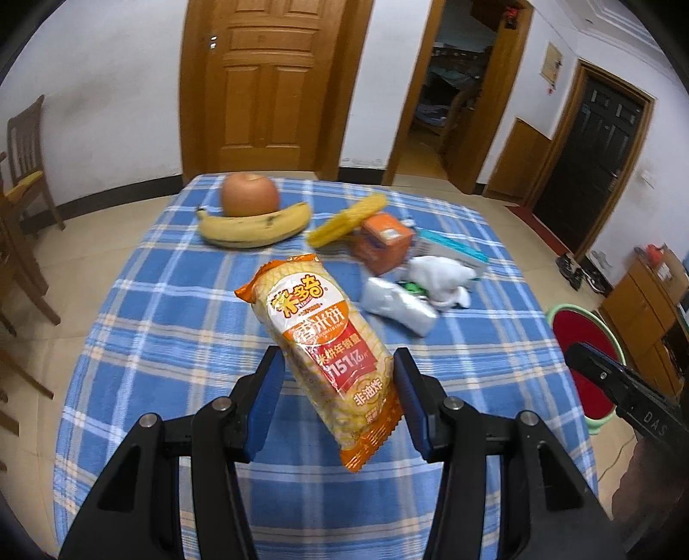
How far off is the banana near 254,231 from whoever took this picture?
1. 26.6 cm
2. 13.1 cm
1.
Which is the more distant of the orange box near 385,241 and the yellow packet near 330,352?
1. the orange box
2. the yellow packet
1.
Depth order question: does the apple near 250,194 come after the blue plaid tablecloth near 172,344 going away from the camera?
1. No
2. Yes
2.
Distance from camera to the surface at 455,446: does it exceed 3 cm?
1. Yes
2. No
1.
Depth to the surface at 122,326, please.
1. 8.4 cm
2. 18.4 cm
2.
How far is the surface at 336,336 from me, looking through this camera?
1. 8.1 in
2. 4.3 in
2.
